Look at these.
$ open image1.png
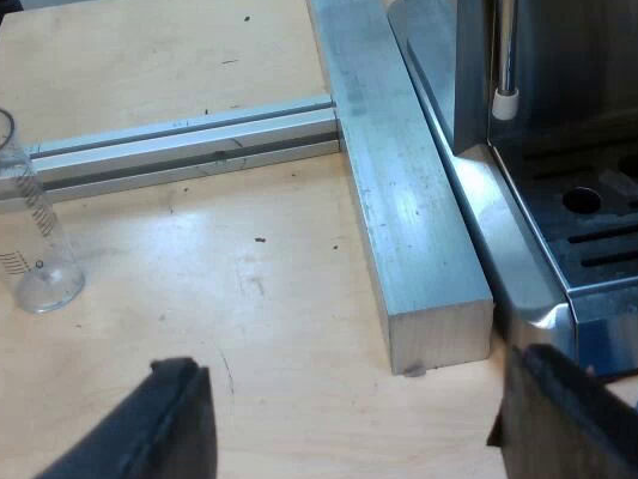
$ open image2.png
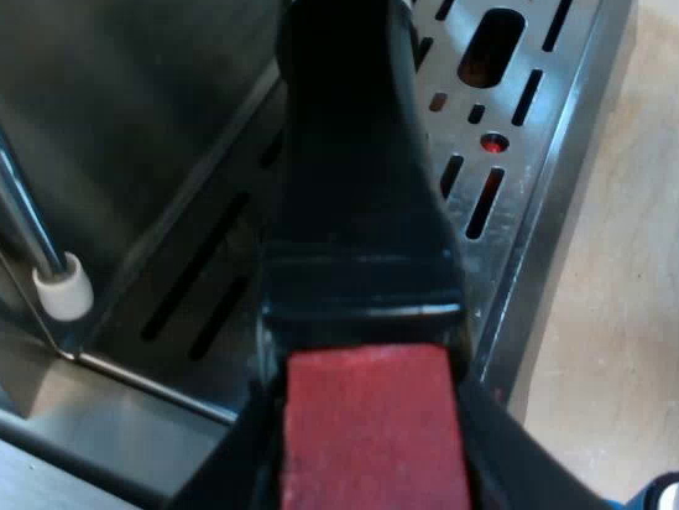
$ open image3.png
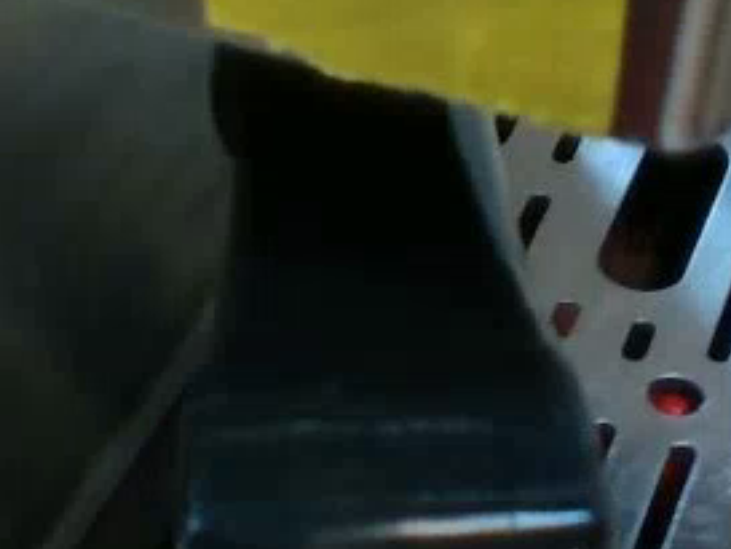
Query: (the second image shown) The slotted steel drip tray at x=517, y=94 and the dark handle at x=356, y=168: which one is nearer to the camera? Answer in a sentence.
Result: The dark handle is nearer the lens.
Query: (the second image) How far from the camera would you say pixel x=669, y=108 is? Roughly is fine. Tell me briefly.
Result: About 39 centimeters from the camera.
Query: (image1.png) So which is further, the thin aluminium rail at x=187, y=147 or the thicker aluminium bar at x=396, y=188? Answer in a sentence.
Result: My answer is the thin aluminium rail.
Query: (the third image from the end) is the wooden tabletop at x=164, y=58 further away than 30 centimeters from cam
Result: yes
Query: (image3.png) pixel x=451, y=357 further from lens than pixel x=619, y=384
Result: no
